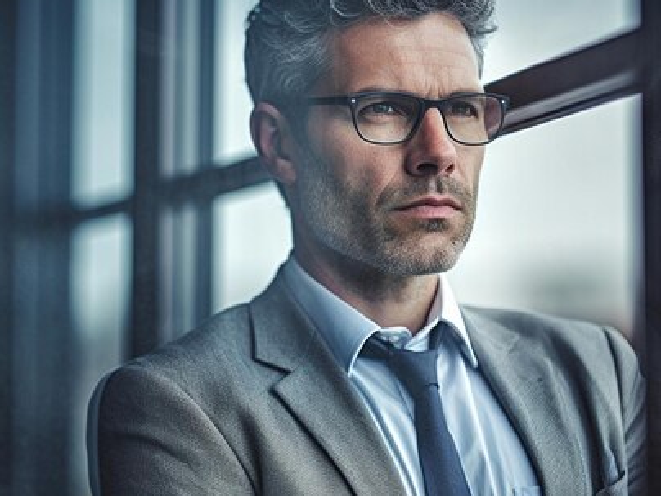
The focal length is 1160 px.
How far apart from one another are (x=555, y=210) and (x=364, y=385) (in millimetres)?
284

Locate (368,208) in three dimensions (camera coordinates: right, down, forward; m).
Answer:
(0.04, -0.04, 1.26)

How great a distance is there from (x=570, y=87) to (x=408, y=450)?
0.42 m

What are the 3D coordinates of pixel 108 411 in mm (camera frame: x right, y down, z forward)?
(-282, 208, 1461)

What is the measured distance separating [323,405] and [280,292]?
0.16 meters

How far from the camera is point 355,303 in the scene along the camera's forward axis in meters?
1.30

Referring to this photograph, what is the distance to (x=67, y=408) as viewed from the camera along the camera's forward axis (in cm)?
162

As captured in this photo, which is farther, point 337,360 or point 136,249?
point 136,249

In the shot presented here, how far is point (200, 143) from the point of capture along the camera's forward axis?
4.94ft

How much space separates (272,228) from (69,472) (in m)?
0.49

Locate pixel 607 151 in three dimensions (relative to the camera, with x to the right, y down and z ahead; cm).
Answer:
(28, -10, 119)

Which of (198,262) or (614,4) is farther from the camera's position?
(198,262)

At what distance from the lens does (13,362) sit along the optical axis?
5.57ft

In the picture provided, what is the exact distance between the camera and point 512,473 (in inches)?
49.2

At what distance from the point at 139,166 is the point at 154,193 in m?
0.05

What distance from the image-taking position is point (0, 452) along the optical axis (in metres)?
1.68

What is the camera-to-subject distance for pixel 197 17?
60.3 inches

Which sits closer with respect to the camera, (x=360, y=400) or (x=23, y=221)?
(x=360, y=400)

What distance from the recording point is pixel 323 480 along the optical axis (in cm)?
123

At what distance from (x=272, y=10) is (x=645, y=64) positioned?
460mm

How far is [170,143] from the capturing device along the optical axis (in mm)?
1559
